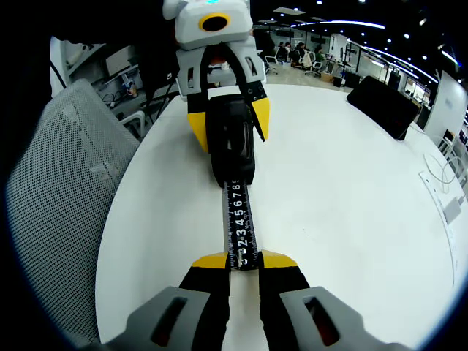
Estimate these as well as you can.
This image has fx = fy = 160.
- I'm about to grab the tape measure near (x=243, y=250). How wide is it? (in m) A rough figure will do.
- 0.02 m
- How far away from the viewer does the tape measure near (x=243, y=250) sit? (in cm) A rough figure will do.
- 12 cm
